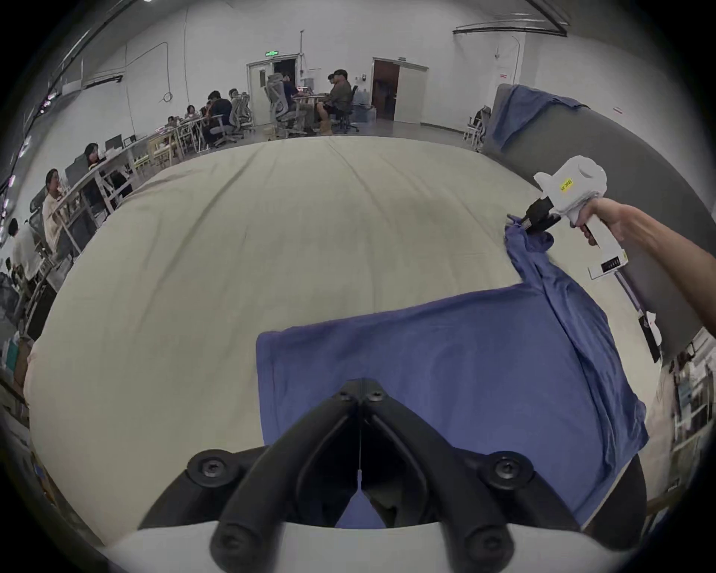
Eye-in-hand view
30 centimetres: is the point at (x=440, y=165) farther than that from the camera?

yes

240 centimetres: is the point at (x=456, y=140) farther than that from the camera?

yes

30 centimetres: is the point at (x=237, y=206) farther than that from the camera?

yes

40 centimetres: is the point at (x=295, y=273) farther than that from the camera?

no

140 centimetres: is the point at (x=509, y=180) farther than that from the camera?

no

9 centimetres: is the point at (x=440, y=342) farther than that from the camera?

yes

